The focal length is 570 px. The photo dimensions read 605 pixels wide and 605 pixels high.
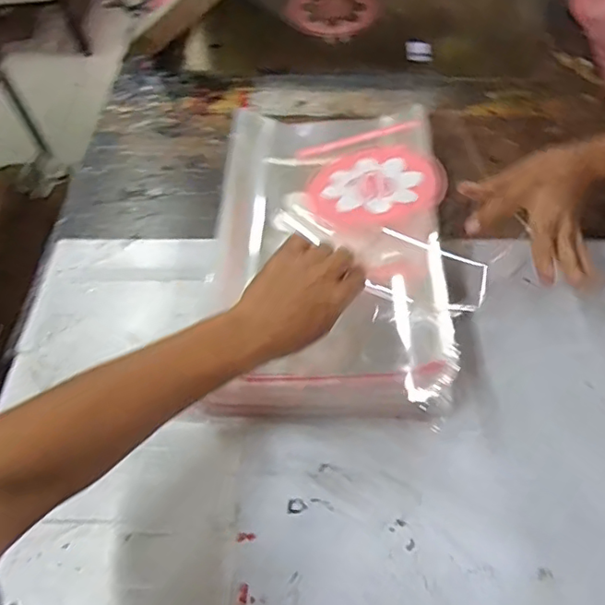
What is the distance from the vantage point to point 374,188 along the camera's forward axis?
2.116 feet

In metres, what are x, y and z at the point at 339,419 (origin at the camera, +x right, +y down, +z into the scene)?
(0.039, 0.114, 0.571)

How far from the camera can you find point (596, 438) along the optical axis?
1.808 feet

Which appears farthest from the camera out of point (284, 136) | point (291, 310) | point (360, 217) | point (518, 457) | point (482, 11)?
point (482, 11)

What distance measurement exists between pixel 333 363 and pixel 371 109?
0.410 m

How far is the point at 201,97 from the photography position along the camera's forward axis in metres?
0.868

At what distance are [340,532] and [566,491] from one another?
0.213m

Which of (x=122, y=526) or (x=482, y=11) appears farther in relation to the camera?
(x=482, y=11)

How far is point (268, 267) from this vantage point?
1.678 ft

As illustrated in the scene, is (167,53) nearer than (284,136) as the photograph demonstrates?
No

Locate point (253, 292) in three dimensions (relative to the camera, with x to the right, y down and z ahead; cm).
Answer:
(-4.1, -0.9, 50.0)

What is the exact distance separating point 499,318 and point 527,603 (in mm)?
273

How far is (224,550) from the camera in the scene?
0.528 metres

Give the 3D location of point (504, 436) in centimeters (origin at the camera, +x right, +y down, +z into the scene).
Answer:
(19.8, 13.0, 55.3)

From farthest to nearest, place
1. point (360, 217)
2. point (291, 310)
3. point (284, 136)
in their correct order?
point (284, 136)
point (360, 217)
point (291, 310)

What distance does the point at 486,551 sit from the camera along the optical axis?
50.3cm

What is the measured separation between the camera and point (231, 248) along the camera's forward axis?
0.645 metres

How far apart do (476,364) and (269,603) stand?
292 millimetres

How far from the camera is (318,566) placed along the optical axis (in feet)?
1.678

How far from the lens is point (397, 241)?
23.80 inches

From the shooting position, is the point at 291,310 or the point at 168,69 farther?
the point at 168,69

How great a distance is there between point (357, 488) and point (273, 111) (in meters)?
0.547

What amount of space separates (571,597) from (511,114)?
607 millimetres
